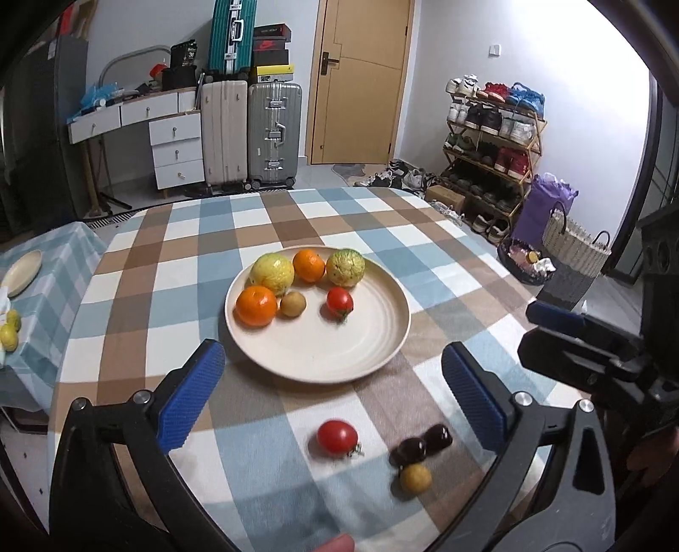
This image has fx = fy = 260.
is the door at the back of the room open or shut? the door is shut.
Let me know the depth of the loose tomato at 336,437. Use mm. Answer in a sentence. Judging by eye, the loose tomato at 336,437 is 182 mm from the camera.
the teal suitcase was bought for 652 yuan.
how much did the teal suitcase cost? 652 yuan
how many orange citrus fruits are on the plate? there are two orange citrus fruits on the plate.
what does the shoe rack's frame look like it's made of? it looks like it's made of wood or bamboo.
